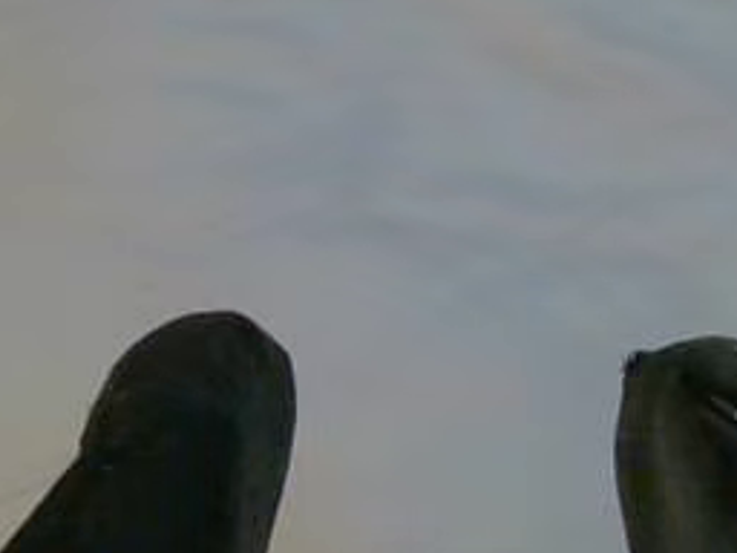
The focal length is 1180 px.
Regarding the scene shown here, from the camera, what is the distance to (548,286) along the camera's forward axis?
0.992 ft

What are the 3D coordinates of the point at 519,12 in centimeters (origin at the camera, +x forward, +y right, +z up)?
(36.3, 4.7, 8.0)

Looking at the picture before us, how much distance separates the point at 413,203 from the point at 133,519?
261mm

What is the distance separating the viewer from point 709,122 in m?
0.326

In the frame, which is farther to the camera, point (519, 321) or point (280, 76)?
point (280, 76)

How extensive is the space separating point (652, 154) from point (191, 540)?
274 millimetres

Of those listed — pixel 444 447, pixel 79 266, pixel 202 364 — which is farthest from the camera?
pixel 79 266

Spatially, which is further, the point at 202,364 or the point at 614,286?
the point at 614,286

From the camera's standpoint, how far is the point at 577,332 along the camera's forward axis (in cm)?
29.3

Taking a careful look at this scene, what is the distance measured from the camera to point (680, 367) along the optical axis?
8.9 centimetres

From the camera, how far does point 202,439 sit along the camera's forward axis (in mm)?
76

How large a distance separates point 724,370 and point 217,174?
26.9 cm

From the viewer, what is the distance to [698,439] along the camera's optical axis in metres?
0.084

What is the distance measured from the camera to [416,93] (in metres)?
0.350

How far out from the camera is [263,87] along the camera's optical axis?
0.362m

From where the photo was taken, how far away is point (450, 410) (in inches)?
11.21

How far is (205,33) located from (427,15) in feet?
0.236

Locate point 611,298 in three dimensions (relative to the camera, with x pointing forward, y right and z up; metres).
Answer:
(0.297, 0.061, -0.006)

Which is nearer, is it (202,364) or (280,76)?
(202,364)

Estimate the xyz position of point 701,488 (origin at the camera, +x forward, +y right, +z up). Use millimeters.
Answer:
(82, 23, -15)

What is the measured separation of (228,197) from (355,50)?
0.216ft

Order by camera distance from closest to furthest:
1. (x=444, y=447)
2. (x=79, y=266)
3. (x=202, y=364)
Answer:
(x=202, y=364)
(x=444, y=447)
(x=79, y=266)
